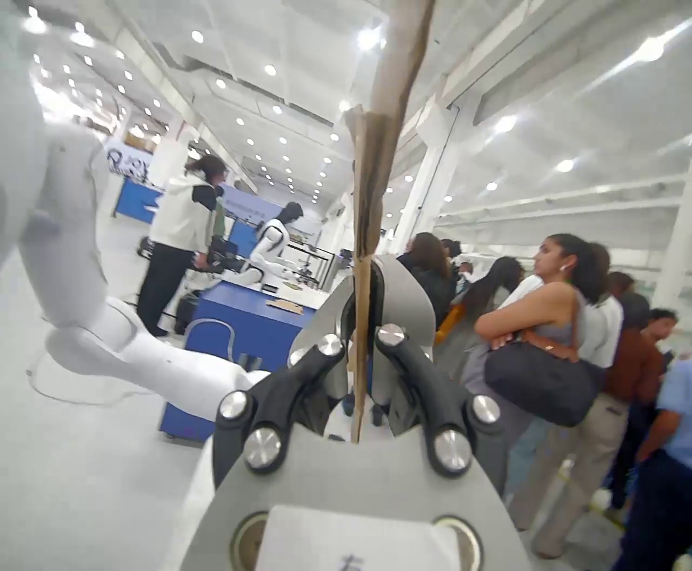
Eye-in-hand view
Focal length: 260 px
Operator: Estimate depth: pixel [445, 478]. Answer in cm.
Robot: 5.3 cm
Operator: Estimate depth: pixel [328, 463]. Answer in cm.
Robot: 5.5 cm
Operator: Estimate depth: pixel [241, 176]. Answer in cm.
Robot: 692.2 cm
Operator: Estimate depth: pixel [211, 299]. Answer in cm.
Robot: 114.9 cm
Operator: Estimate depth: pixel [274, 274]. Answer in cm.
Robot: 209.4 cm
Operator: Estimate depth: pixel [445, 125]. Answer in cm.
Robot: 431.4 cm
